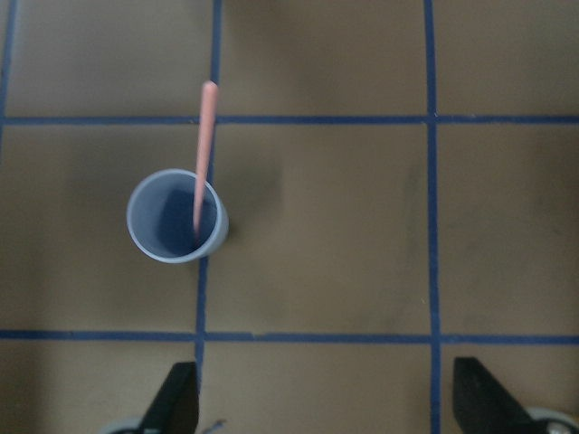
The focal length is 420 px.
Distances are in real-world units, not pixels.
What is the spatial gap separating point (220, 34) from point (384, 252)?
306mm

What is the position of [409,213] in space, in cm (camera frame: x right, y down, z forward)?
(12.6, -0.3, 45.0)

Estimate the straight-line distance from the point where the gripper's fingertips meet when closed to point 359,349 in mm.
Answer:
294

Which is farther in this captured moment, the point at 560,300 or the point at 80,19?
the point at 80,19

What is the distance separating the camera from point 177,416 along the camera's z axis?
0.121 metres

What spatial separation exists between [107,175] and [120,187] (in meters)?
0.021

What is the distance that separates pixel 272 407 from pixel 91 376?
19.4 centimetres

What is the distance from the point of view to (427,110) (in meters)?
0.462

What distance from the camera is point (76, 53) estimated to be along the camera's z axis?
48.3 centimetres

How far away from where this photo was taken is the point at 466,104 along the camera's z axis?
1.513ft

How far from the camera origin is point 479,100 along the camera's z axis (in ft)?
1.512

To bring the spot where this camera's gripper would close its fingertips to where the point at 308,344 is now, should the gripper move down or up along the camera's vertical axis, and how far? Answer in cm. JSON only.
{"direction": "down", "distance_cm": 7.5}

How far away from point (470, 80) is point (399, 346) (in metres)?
0.300

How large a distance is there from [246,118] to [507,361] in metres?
0.375

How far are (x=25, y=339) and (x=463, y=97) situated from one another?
542 mm

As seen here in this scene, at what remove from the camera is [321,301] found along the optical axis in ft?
1.453

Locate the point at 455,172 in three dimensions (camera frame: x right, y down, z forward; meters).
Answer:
(0.176, -0.048, 0.453)

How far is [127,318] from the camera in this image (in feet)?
1.470

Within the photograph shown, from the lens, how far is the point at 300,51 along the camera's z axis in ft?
1.556

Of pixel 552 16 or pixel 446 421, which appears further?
pixel 552 16

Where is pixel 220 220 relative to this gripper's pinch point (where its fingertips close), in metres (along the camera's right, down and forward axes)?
(-0.076, -0.055, 0.219)

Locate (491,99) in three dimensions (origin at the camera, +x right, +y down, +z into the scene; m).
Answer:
(0.219, -0.129, 0.461)

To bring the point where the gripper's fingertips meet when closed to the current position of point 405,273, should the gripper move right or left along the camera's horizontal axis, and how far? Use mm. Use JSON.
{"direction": "right", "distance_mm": 109}

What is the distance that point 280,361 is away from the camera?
0.438m

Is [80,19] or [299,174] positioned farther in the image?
[80,19]
